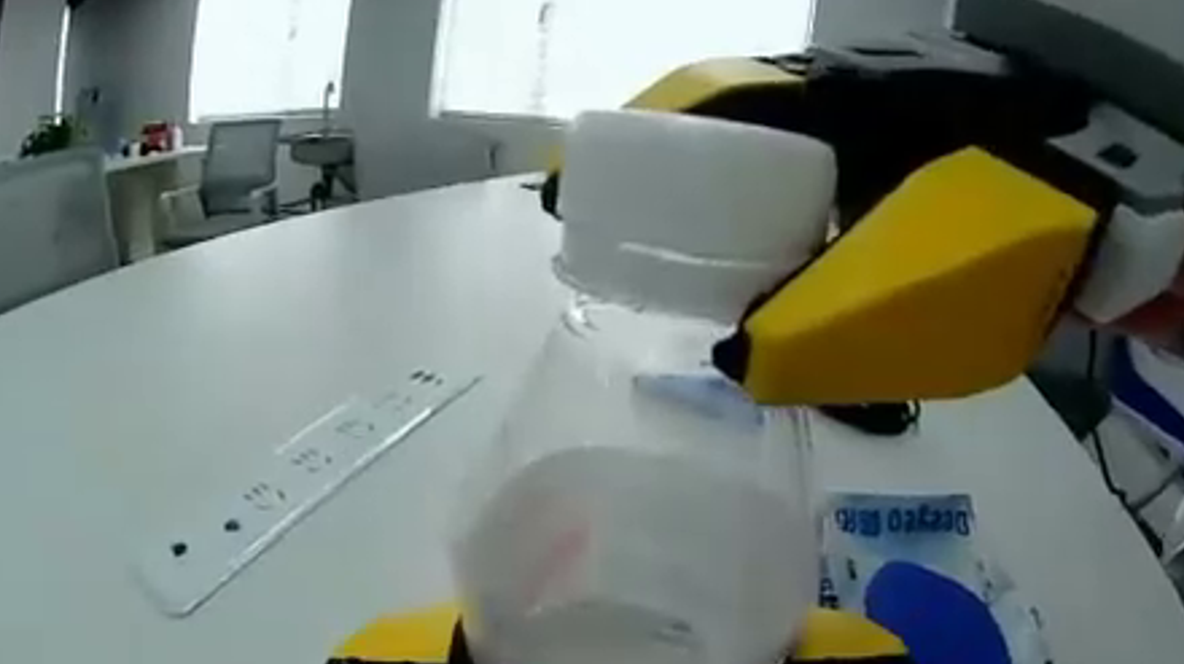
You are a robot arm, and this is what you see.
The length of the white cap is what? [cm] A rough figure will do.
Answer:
3 centimetres
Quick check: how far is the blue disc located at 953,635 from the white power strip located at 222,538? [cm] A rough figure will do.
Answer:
36 centimetres
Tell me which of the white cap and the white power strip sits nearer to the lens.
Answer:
The white cap
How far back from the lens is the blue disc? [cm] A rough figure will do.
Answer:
21 centimetres
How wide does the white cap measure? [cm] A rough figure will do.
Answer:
2 centimetres
